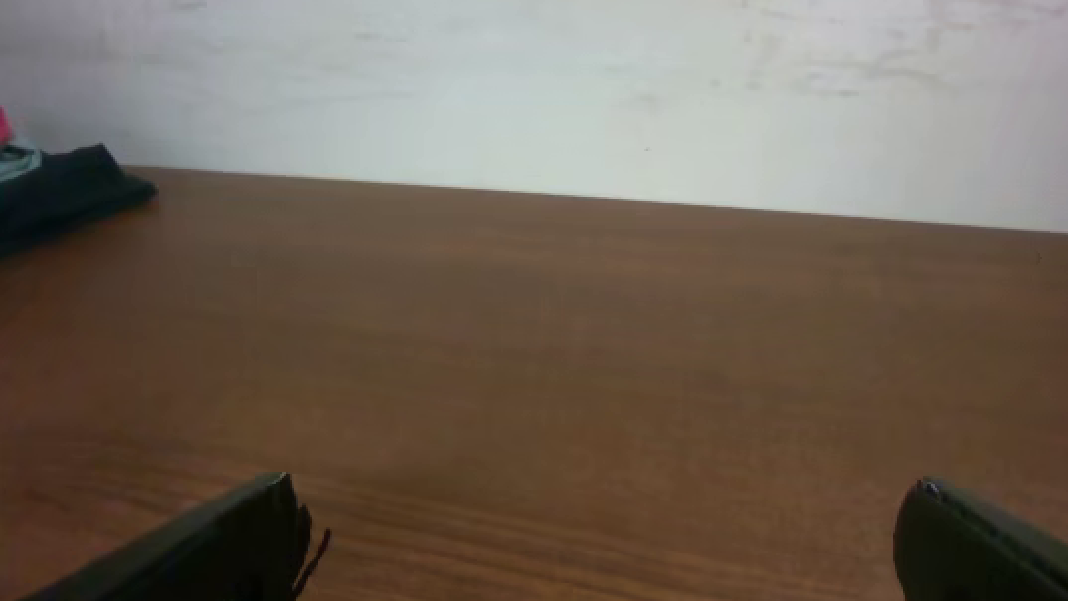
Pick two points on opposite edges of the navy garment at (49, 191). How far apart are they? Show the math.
True size ≈ 6.2 cm
Endpoints: (40, 168), (64, 231)
Size in pixels = √((64 - 40)² + (231 - 168)²) = 67 px
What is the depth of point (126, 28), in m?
0.645
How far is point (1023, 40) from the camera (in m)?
0.503
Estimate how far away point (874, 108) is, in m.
0.550
